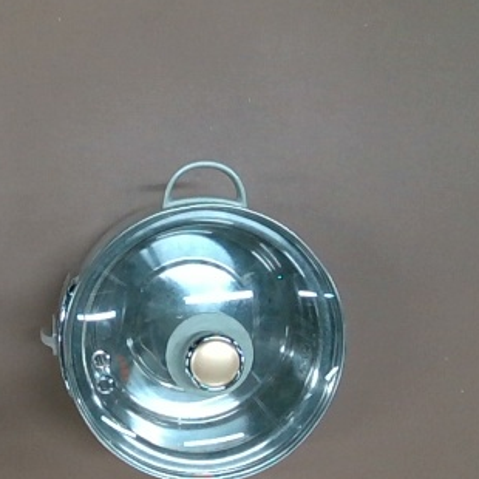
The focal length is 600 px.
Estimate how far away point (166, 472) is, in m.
0.504
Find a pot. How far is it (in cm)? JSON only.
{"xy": [204, 357], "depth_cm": 45.3}
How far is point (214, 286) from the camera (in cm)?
60.4
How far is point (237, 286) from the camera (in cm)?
60.1
